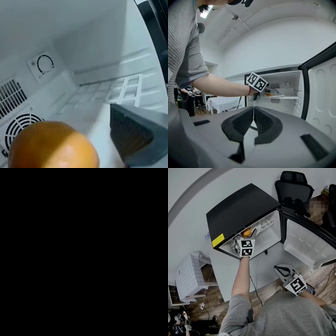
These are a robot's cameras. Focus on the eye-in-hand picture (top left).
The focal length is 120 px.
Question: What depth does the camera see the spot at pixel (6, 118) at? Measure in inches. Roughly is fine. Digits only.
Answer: 7

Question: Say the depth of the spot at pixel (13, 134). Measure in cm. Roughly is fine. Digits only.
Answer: 19

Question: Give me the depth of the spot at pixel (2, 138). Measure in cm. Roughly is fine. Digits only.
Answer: 18

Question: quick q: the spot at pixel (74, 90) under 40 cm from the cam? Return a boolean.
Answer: true

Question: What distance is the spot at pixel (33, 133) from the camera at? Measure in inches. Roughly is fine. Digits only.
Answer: 4

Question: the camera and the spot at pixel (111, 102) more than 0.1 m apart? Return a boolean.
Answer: true

